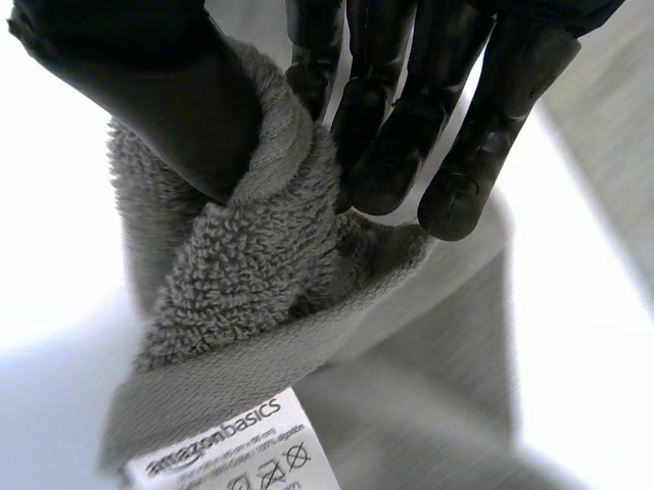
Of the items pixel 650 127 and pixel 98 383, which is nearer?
pixel 98 383

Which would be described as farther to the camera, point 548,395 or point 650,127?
point 650,127

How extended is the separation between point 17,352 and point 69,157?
0.485 feet

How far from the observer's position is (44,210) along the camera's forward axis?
0.297 metres

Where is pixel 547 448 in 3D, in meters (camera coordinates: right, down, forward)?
(0.194, 0.180, 0.346)

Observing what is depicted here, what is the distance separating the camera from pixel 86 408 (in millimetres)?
275

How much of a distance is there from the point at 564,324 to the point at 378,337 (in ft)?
0.664

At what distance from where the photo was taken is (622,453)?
36.1 centimetres

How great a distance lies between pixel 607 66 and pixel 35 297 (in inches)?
26.45

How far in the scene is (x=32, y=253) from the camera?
287 millimetres

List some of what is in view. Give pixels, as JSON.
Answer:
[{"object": "white label", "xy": [229, 448]}]

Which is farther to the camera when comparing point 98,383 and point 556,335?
point 556,335

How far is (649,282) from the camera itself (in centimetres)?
51.6

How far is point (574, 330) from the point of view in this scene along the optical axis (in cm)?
40.9

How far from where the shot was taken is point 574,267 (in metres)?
0.458

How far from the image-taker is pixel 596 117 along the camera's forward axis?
1.751ft

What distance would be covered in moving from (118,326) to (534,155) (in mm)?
515

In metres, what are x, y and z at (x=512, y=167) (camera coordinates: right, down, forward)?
(0.229, -0.089, 0.485)
